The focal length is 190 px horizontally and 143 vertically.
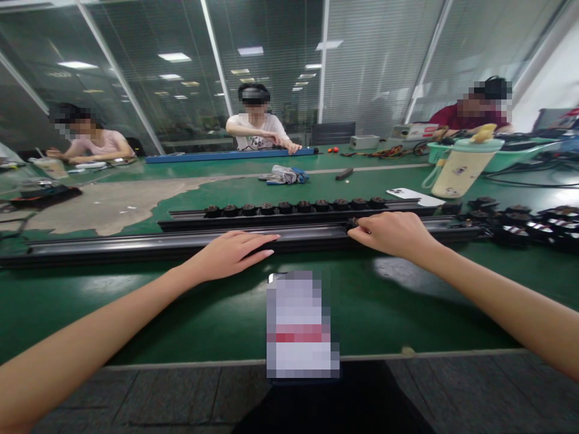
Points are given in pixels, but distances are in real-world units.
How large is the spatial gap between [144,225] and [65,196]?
495 millimetres

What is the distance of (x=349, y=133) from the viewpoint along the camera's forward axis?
6.872ft

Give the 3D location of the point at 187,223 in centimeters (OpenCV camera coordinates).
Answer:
(-23.5, 1.9, 42.2)

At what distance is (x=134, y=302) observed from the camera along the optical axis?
20.3 centimetres

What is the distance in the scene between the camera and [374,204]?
450mm

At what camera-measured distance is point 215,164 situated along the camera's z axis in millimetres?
1336

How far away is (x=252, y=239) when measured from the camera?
298 millimetres

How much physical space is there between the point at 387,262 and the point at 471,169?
15.96 inches

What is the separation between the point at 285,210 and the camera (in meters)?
0.443

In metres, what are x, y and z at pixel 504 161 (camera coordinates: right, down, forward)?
(0.784, -0.265, 0.731)

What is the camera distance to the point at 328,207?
44.3 centimetres

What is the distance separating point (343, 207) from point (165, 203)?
56.1 cm

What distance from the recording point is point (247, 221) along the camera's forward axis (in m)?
0.424

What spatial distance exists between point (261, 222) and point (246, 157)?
3.327ft

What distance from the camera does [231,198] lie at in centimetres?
62.4

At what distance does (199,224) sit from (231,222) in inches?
2.94

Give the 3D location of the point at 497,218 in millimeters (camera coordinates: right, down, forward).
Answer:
(449, 6, 424)
